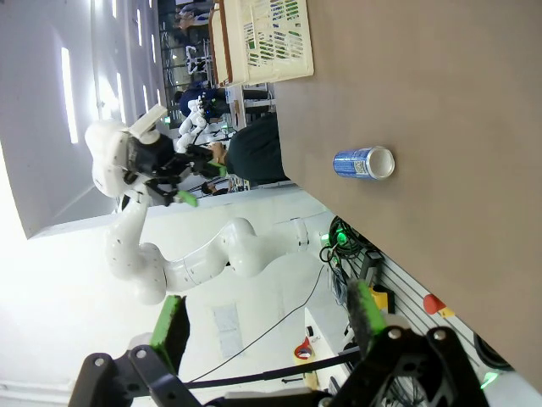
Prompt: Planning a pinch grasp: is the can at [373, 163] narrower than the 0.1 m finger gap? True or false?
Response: true

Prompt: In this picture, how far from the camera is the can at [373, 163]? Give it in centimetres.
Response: approximately 45.7 cm

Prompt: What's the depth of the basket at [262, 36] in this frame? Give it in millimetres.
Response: approximately 616 mm

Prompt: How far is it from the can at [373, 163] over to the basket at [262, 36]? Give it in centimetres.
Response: approximately 39.9 cm

